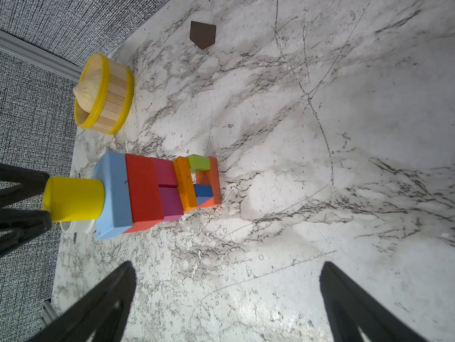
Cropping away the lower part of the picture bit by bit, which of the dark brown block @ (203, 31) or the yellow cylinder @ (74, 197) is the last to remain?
the dark brown block
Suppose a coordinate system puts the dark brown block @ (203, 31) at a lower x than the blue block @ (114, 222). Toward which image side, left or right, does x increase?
left
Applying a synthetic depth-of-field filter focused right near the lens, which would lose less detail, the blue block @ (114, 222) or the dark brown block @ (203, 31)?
the blue block
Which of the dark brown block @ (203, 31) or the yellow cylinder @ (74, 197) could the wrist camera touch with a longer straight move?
the dark brown block
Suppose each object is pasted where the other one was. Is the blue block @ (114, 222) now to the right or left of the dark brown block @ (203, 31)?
right
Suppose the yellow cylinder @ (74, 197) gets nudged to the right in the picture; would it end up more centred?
yes
